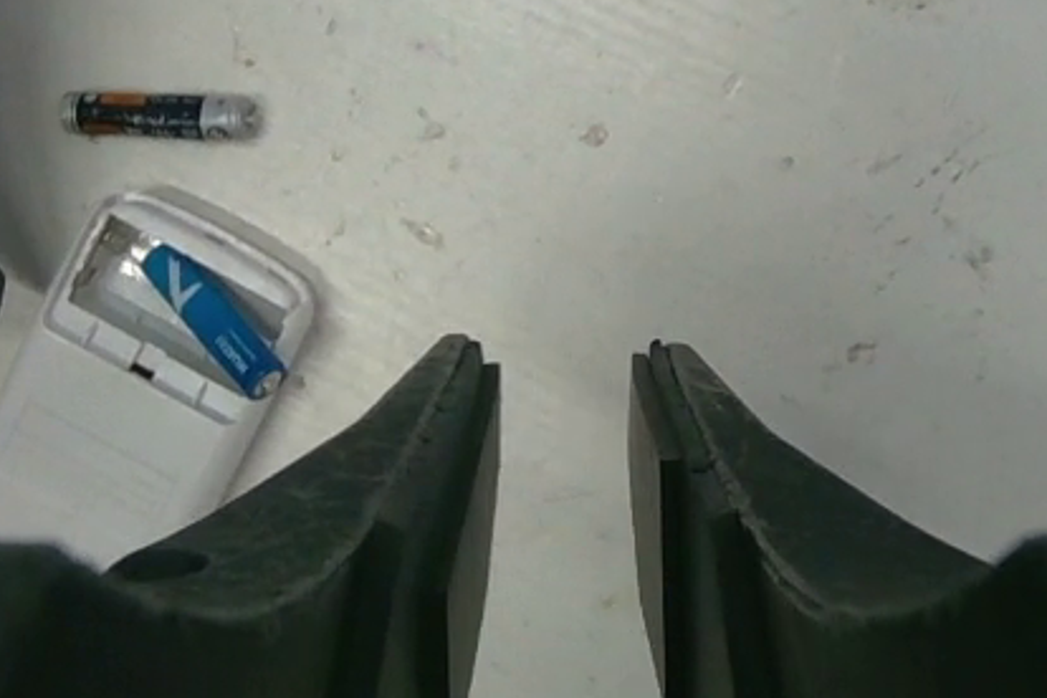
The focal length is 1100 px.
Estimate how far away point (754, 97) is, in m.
0.246
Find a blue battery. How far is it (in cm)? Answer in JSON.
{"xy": [193, 292], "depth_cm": 23.7}
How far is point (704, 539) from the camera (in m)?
0.093
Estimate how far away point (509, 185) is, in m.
0.250
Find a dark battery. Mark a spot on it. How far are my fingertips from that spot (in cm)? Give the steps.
Where the fingertips would meet: pixel (561, 355), depth ≈ 14.9 cm
Dark battery: pixel (104, 115), depth ≈ 24.4 cm
Ahead = object depth - fingertip depth = 24.4 - 14.9 = 9.5 cm
Right of the fingertips ≈ -10.4 cm
Down from the fingertips ≈ -4.2 cm
Distance = √(ahead² + right² + down²) = √(9.5² + (-10.4)² + (-4.2)²) = 14.7 cm
